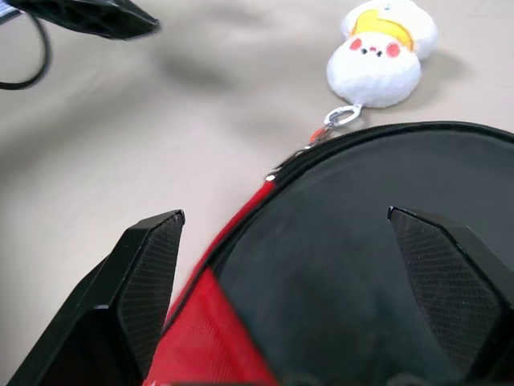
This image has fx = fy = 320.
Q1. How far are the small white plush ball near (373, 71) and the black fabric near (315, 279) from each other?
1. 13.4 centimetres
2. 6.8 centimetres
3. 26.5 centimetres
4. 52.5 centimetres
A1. 1

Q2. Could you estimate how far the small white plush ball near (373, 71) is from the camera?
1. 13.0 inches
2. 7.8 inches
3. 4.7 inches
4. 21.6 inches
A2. 2

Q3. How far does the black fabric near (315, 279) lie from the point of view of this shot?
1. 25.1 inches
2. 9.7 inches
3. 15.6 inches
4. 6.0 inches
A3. 4

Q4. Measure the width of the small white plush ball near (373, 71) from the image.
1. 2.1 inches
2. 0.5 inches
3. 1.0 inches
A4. 1

